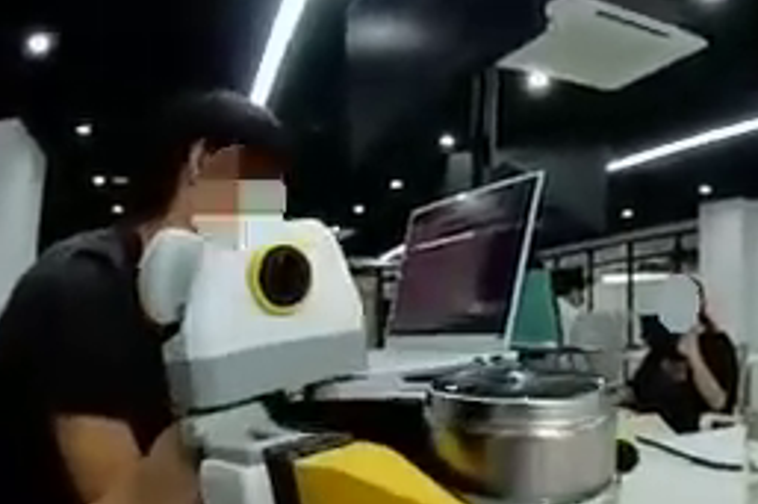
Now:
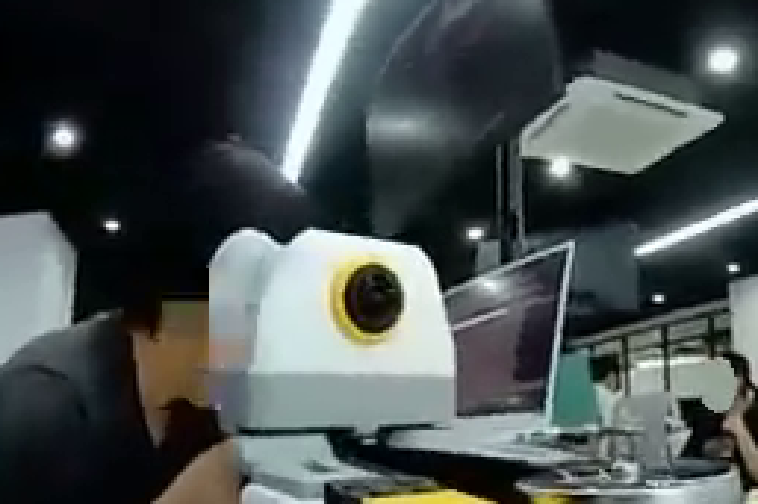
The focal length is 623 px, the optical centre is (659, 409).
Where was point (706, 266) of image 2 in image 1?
[678, 186]
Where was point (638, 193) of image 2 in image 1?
[614, 110]
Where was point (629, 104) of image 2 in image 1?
[612, 22]
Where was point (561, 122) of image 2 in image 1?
[542, 37]
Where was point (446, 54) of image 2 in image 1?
out of view
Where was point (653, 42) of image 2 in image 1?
out of view
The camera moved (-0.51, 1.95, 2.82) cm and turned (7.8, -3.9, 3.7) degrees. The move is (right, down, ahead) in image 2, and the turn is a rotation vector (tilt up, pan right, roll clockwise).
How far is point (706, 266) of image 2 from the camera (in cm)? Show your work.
In image 1: (678, 186)
Lens distortion: too large to triangulate
Depth ≈ 587.0 cm
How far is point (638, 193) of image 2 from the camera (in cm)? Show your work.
In image 1: (614, 110)
Lens distortion: too large to triangulate
Depth ≈ 485.8 cm
